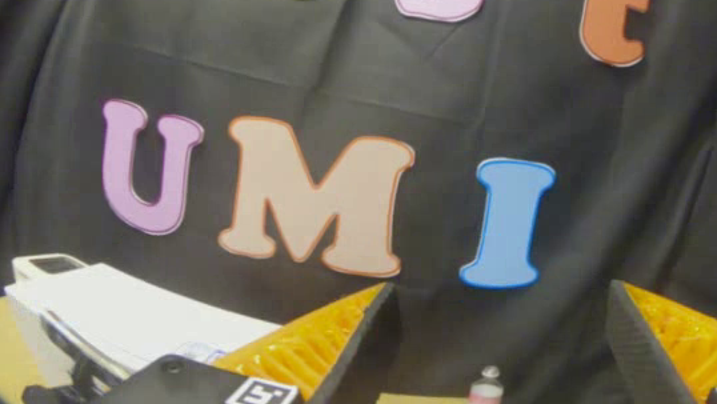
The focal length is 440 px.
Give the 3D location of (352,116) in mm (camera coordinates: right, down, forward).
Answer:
(-14, -179, 798)

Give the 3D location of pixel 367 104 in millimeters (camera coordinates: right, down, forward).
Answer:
(13, -206, 793)

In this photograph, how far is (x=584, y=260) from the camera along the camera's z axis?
778 millimetres

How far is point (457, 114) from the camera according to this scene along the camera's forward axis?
0.780m

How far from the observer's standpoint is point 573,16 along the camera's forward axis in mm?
734

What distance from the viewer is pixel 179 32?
2.723 feet

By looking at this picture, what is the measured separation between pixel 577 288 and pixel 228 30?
0.941 m

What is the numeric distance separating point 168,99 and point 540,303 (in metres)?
0.905

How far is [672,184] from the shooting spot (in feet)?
2.413

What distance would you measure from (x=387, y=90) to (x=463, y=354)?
0.631 metres

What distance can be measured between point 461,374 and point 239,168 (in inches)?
25.55

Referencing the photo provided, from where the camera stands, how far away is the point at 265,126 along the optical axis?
81.5 cm

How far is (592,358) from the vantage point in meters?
0.832

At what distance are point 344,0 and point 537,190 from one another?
0.583m

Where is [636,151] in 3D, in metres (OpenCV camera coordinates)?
(0.566, -0.100, 0.741)

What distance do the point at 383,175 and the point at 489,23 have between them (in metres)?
0.410

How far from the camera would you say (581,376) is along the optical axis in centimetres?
85.4

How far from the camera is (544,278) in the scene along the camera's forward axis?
0.812m
